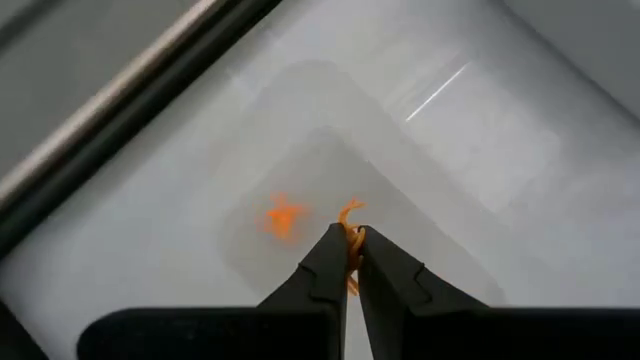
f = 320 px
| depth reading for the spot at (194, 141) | 208 mm |
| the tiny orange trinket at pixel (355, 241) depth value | 93 mm |
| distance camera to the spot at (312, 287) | 65 mm |
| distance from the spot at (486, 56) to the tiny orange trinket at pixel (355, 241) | 176 mm |
